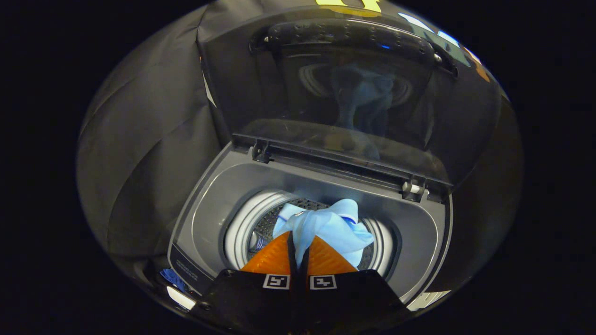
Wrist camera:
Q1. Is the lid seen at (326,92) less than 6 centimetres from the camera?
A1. No

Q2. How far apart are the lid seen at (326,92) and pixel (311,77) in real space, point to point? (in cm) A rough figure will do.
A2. 3 centimetres

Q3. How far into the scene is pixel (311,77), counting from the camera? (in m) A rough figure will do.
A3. 0.14 metres

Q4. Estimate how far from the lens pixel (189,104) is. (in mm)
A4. 392 millimetres

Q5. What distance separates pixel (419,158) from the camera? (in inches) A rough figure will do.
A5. 6 inches

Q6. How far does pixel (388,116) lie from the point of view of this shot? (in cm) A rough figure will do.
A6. 14 centimetres

